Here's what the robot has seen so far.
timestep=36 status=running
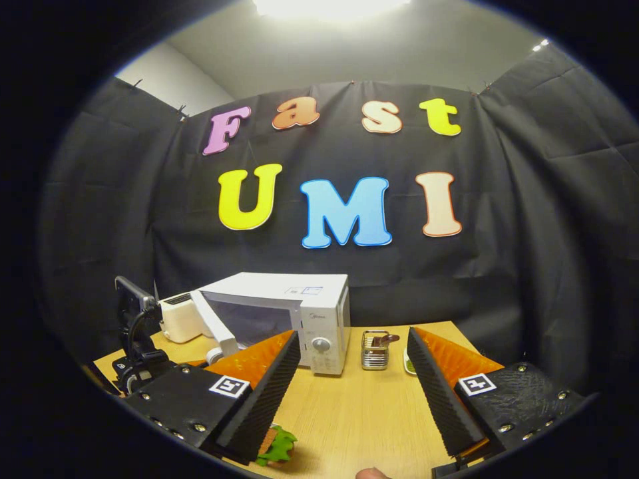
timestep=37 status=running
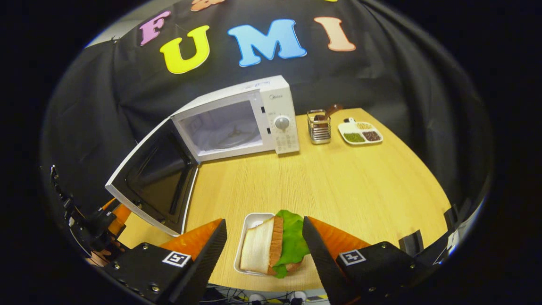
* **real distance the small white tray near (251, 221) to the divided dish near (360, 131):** 517 mm
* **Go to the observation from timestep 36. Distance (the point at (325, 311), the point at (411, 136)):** 803 mm
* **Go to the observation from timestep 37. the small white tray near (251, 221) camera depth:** 282 mm
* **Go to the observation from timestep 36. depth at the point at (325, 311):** 414 mm
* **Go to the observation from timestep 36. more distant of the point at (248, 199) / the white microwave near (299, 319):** the point at (248, 199)
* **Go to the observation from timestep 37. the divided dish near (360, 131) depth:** 510 mm
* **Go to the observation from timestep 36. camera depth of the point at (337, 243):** 769 mm
